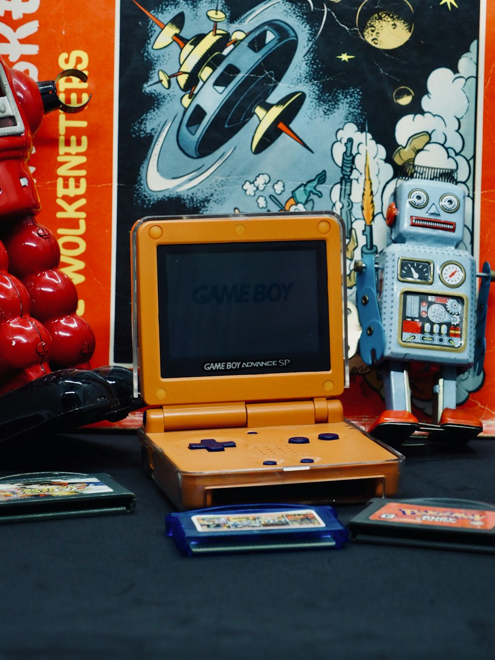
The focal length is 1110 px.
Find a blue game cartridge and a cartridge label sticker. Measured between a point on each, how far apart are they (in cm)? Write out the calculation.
Blue game cartridge: at (256, 528), depth ≈ 33.8 cm
Cartridge label sticker: at (258, 521), depth ≈ 34.4 cm
Gap in the image plane ≈ 0.1 cm
Depth gap = 34.4 − 33.8 = 0.6 cm
Total distance = √(gap in the image plane² + depth gap²) = √(0.1² + 0.6²) = 0.6 cm
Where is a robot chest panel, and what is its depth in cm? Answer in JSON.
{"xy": [427, 303], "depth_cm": 50.0}
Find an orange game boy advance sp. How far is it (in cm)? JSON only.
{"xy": [248, 362], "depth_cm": 43.7}
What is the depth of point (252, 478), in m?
0.371
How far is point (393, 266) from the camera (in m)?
0.502
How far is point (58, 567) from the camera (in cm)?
32.4
